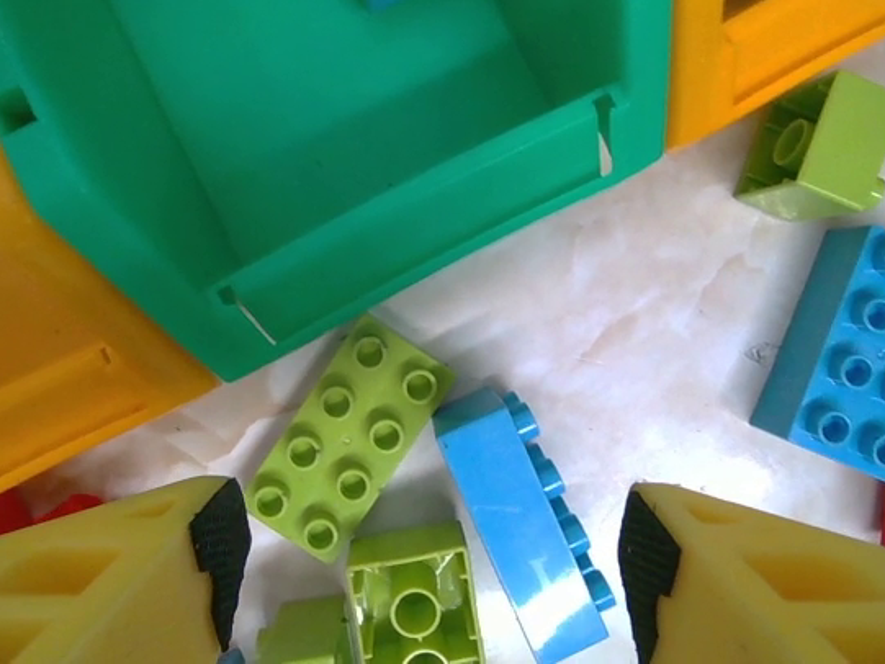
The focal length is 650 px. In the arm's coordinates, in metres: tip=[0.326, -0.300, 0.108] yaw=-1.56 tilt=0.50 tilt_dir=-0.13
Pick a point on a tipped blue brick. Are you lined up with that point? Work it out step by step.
Tipped blue brick: pixel (521, 533)
Going straight down, the gripper lands at: (410, 413)
Gap right in the image ≈ 0.027 m
Gap up in the image ≈ -0.026 m
Image right, in the arm's axes = (cos(yaw), sin(yaw)) = (cos(-1.56), sin(-1.56)) = (0.011, -1.000)
Image up, in the arm's axes = (-sin(yaw), cos(yaw)) = (1.000, 0.011)
Move = gap right * image right + gap up * image up = 0.027 * (0.011, -1.000) + (-0.026) * (1.000, 0.011) = (-0.026, -0.027) m
Goal = tip + move = (0.326, -0.300) + (-0.026, -0.027) = (0.300, -0.327) m
Distance to move = sqrt((-0.026)^2 + (-0.027)^2) = 0.037 m
Lined up (within 0.02 m)? 0.037 >= 0.02, so no
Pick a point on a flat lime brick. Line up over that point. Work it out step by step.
Flat lime brick: pixel (344, 435)
Going straight down, the gripper lands at: (410, 413)
Gap right in the image ≈ -0.018 m
Gap up in the image ≈ -0.006 m
Image right, in the arm's axes = (cos(yaw), sin(yaw)) = (cos(-1.56), sin(-1.56)) = (0.011, -1.000)
Image up, in the arm's axes = (-sin(yaw), cos(yaw)) = (1.000, 0.011)
Move = gap right * image right + gap up * image up = -0.018 * (0.011, -1.000) + (-0.006) * (1.000, 0.011) = (-0.006, 0.018) m
Goal = tip + move = (0.326, -0.300) + (-0.006, 0.018) = (0.320, -0.282) m
Distance to move = sqrt((-0.006)^2 + 0.018^2) = 0.019 m
Lined up to begin with (within 0.02 m)? 0.019 < 0.02, so yes
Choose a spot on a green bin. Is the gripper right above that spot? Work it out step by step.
Green bin: pixel (324, 125)
Going straight down, the gripper lands at: (410, 413)
Gap right in the image ≈ -0.025 m
Gap up in the image ≈ 0.081 m
Image right, in the arm's axes = (cos(yaw), sin(yaw)) = (cos(-1.56), sin(-1.56)) = (0.011, -1.000)
Image up, in the arm's axes = (-sin(yaw), cos(yaw)) = (1.000, 0.011)
Move = gap right * image right + gap up * image up = -0.025 * (0.011, -1.000) + 0.081 * (1.000, 0.011) = (0.081, 0.026) m
Goal = tip + move = (0.326, -0.300) + (0.081, 0.026) = (0.407, -0.274) m
Distance to move = sqrt(0.081^2 + 0.026^2) = 0.085 m
Lined up (within 0.02 m)? 0.085 >= 0.02, so no
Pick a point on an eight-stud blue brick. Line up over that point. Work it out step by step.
Eight-stud blue brick: pixel (864, 354)
Going straight down, the gripper lands at: (410, 413)
Gap right in the image ≈ 0.122 m
Gap up in the image ≈ 0.017 m
Image right, in the arm's axes = (cos(yaw), sin(yaw)) = (cos(-1.56), sin(-1.56)) = (0.011, -1.000)
Image up, in the arm's axes = (-sin(yaw), cos(yaw)) = (1.000, 0.011)
Move = gap right * image right + gap up * image up = 0.122 * (0.011, -1.000) + 0.017 * (1.000, 0.011) = (0.018, -0.122) m
Goal = tip + move = (0.326, -0.300) + (0.018, -0.122) = (0.344, -0.422) m
Distance to move = sqrt(0.018^2 + (-0.122)^2) = 0.123 m
Lined up to begin with (within 0.02 m)? 0.123 >= 0.02, so no
